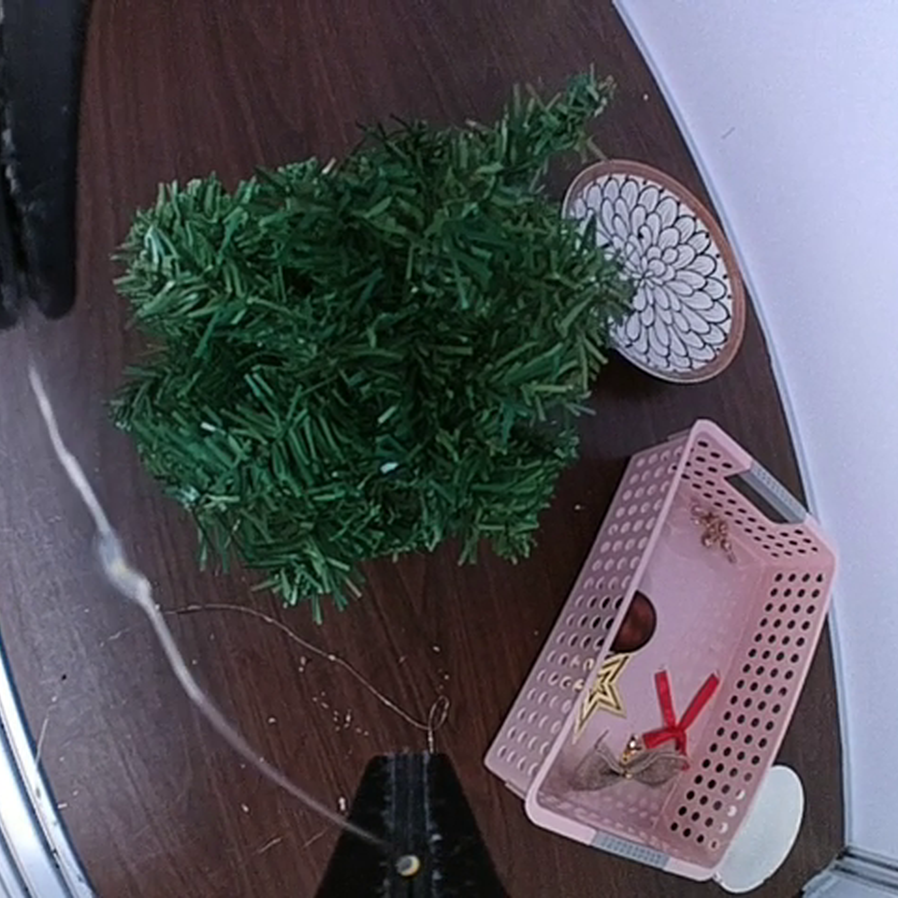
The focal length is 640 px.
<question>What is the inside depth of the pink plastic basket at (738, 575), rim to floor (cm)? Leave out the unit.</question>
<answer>7.9</answer>
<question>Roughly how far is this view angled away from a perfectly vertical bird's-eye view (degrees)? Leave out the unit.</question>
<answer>25</answer>
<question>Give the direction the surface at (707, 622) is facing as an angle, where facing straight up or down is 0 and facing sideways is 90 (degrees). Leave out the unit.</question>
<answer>1</answer>
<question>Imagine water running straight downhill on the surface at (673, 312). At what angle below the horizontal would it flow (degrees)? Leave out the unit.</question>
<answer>3</answer>
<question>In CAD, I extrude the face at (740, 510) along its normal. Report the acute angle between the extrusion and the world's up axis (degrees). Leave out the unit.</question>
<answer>83</answer>
